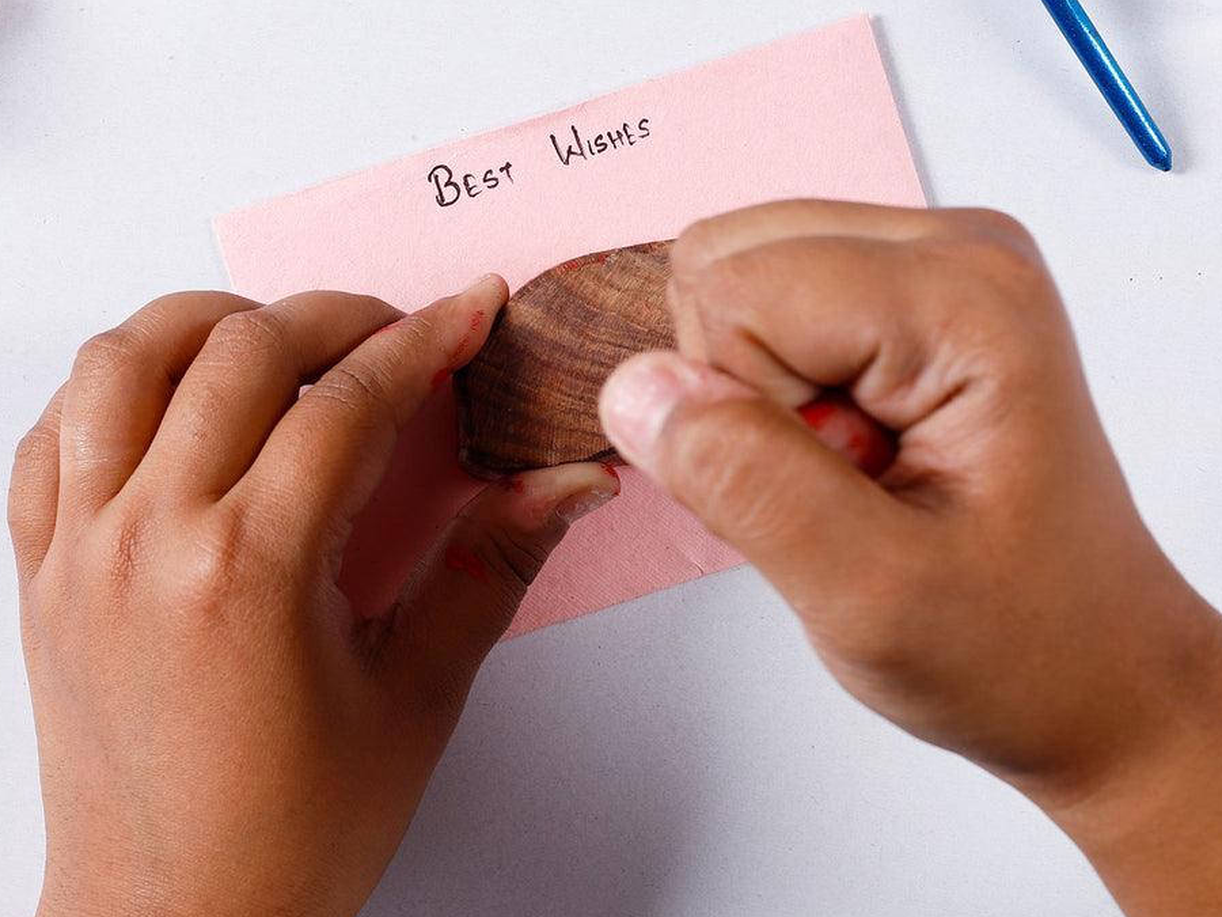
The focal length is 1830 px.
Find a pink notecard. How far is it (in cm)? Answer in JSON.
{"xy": [568, 218], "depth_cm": 37.5}
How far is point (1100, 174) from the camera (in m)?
0.379
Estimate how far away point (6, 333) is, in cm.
38.0
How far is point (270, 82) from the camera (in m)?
0.378
